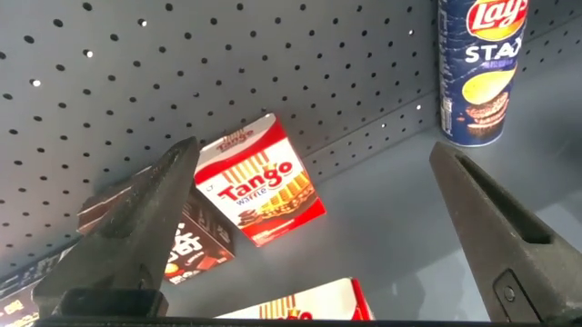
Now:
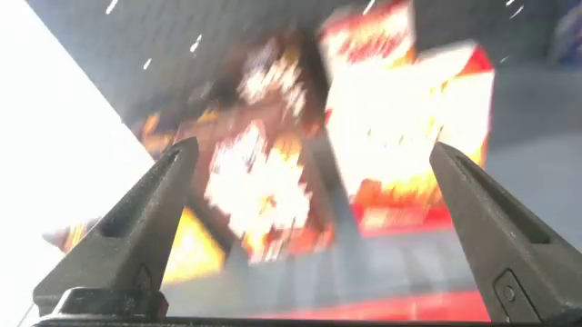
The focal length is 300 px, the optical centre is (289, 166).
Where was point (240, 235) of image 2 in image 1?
out of view
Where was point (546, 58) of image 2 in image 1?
[436, 129]
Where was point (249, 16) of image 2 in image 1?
[103, 164]
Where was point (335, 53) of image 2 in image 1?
[216, 196]
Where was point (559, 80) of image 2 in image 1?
hidden
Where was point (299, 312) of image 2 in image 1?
out of view
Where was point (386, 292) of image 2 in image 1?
out of view
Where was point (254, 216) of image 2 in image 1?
out of view
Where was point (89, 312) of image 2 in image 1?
on the gripper
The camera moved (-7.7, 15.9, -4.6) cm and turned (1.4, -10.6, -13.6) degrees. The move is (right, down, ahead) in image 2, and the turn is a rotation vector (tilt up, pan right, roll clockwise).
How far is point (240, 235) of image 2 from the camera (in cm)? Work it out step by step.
Match in image 1: out of view, so can't triangulate
Depth by eye ≈ 27.5 cm
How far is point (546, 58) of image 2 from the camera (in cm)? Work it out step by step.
Match in image 1: (436, 129)
Lens distortion: small
With the camera's turn undone = (436, 129) rotated by (-1.4, 10.6, 13.6) degrees = (516, 179)
Shift in y = 179 - 58 = 121 px
Pixels from centre = 179 - 166 = 13 px
Depth = (focal length × move down - pixels from centre × move ahead) / shift = (300 × 15.9 - 13 × (-4.6)) / 121 = (4770 - (-59.8)) / 121 = 4829.8 / 121 = 39.9 cm
